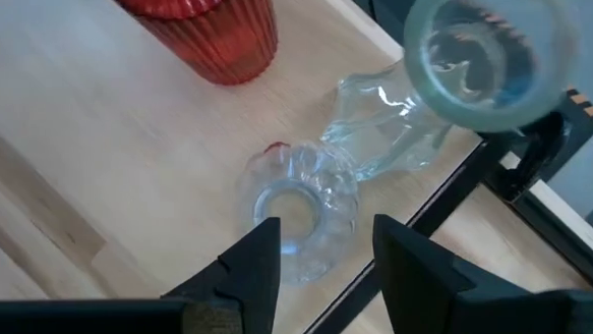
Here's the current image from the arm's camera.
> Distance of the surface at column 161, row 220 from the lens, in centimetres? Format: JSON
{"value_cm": 19.8}
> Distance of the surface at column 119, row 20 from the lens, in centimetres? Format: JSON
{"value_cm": 20.3}
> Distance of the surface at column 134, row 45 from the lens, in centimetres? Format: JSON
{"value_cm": 20.2}
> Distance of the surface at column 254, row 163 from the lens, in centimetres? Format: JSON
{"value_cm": 19.6}
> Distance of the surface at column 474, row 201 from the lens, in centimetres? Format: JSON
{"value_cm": 33.5}
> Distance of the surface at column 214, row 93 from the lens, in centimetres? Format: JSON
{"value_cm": 19.9}
